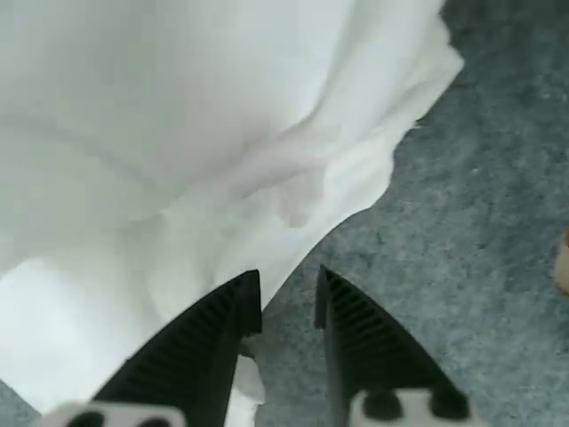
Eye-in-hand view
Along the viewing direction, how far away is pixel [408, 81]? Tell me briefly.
0.137 meters, roughly.
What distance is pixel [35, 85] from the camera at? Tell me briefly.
0.145 meters or so.
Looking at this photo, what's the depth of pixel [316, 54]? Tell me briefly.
0.139 meters or so.
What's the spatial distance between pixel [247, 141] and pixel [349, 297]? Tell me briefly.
Roughly 0.071 meters.
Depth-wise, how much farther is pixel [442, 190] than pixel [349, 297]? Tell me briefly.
Estimated 0.041 meters.
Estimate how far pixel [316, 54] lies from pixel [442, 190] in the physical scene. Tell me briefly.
Around 0.071 meters, point to point.
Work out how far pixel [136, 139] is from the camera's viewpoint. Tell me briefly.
Maybe 0.152 meters.
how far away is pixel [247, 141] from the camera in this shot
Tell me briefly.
Maybe 0.152 meters.
